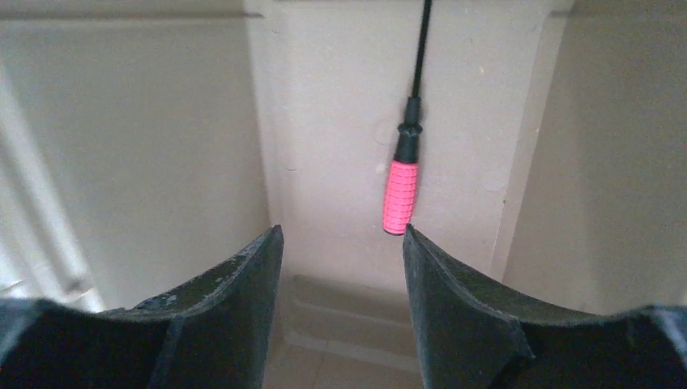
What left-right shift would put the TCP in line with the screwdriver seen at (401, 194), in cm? right 3.9 cm
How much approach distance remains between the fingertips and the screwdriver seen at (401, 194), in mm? 69 mm
